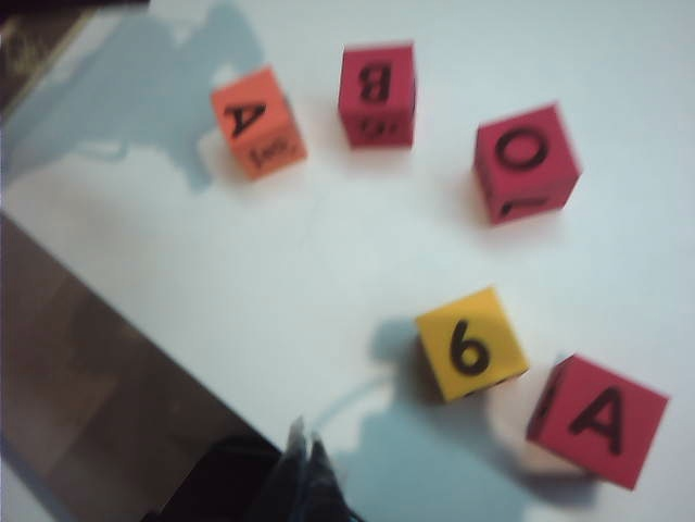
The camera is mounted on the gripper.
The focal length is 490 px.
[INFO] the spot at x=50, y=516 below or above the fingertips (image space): Below.
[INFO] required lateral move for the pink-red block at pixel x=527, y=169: Right.
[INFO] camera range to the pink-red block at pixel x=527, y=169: 30 cm.
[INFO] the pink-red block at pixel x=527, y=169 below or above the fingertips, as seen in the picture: Above.
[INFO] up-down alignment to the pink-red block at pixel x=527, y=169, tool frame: Down by 3 cm.
